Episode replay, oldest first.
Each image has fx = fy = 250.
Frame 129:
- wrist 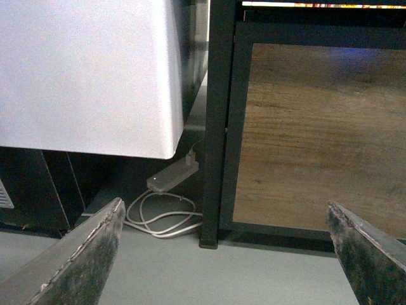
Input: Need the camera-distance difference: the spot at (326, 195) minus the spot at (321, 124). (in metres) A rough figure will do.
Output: 0.08 m
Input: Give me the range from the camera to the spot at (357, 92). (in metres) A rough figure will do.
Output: 0.42 m
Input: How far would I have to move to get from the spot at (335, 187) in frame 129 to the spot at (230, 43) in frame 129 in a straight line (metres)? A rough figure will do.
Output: 0.36 m
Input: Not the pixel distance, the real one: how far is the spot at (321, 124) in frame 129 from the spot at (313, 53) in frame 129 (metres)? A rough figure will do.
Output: 0.13 m
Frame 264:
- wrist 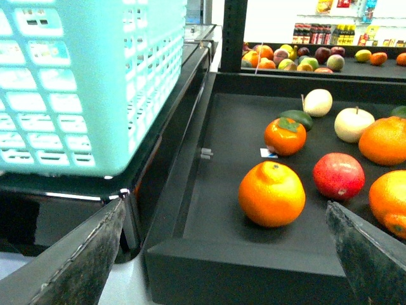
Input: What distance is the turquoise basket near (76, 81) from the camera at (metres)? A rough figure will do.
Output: 0.14 m
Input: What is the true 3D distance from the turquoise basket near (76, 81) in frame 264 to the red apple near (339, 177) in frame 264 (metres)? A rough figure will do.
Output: 0.39 m
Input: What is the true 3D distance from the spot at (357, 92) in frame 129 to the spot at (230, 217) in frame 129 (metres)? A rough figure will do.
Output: 0.39 m
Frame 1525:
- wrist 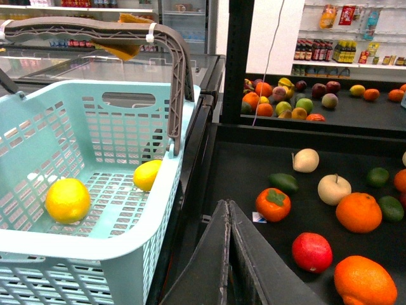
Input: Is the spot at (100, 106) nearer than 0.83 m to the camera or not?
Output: yes
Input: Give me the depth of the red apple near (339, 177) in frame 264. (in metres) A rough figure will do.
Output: 0.40 m
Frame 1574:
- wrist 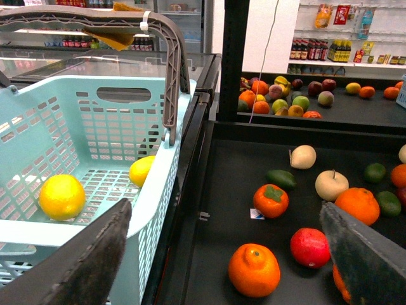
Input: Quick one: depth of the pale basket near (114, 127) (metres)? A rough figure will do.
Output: 0.51 m
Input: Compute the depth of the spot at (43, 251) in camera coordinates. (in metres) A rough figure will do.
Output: 0.19 m
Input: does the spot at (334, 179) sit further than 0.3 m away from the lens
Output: yes
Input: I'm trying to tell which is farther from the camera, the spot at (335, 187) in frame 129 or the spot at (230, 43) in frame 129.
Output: the spot at (335, 187) in frame 129
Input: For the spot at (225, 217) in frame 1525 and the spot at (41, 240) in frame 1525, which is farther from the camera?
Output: the spot at (41, 240) in frame 1525
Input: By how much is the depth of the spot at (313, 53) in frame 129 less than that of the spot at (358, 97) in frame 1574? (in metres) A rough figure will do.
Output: 1.10 m
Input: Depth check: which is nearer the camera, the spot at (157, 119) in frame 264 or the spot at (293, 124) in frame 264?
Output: the spot at (157, 119) in frame 264
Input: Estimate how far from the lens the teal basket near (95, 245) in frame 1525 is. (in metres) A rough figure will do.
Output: 0.16 m
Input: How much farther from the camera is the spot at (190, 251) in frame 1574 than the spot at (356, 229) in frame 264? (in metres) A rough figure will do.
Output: 0.40 m
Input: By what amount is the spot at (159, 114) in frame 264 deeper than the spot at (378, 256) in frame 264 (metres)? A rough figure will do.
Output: 0.21 m
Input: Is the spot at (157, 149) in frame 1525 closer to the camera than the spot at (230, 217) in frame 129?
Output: yes
